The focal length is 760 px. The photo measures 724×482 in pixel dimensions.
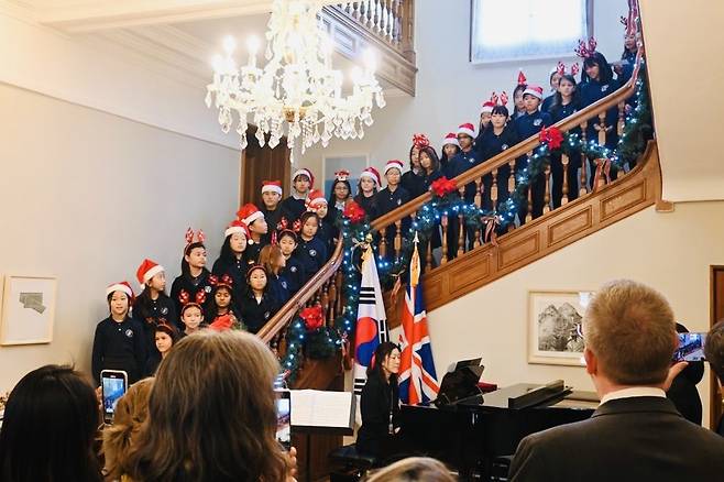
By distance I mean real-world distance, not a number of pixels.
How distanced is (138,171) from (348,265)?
2149 millimetres

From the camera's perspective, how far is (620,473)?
60.6 inches

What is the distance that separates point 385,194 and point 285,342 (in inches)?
80.5

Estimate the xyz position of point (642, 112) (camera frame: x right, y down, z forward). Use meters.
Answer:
(2.33, -1.07, 6.35)

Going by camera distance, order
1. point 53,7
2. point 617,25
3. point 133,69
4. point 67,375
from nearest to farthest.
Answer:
1. point 67,375
2. point 53,7
3. point 133,69
4. point 617,25

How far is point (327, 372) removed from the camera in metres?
6.98

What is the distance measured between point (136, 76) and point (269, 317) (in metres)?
2.59

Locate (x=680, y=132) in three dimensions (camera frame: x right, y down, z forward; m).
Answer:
(2.39, -0.81, 5.72)

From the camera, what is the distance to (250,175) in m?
9.01

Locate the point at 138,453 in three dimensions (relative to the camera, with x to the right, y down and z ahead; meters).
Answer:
(-0.44, 0.42, 1.50)

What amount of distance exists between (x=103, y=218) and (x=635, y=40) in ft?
17.3

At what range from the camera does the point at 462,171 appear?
744cm

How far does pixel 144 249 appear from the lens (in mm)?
7184

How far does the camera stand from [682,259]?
6.36 meters

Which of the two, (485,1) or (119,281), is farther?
(485,1)

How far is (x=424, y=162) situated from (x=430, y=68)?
2281 millimetres

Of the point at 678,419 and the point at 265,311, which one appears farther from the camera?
the point at 265,311

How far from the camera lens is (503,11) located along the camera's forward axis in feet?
30.6

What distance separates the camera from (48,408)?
170 cm

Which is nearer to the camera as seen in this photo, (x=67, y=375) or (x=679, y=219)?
(x=67, y=375)

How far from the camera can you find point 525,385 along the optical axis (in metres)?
5.67

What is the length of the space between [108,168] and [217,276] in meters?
1.35

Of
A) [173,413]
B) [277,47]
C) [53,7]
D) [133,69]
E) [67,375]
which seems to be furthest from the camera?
[133,69]
